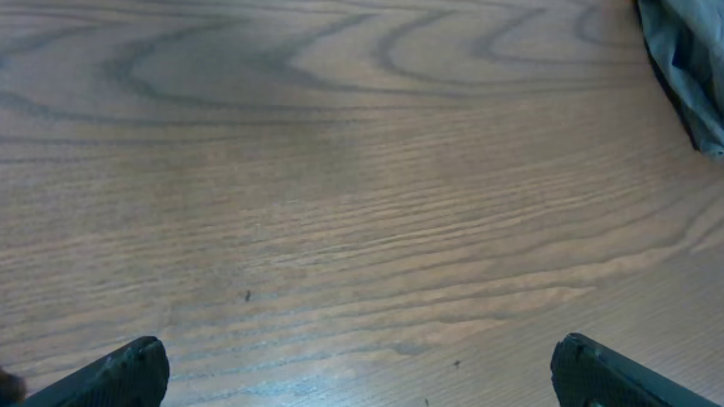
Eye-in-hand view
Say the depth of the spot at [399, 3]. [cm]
Roughly 38 centimetres from the viewpoint.

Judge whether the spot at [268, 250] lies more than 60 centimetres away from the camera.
no

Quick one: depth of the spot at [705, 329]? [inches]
16 inches.

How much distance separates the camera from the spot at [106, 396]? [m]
I'd estimate 0.07 metres.

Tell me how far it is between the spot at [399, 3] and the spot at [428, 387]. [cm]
The distance is about 33 centimetres.

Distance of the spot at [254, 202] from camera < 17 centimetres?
no

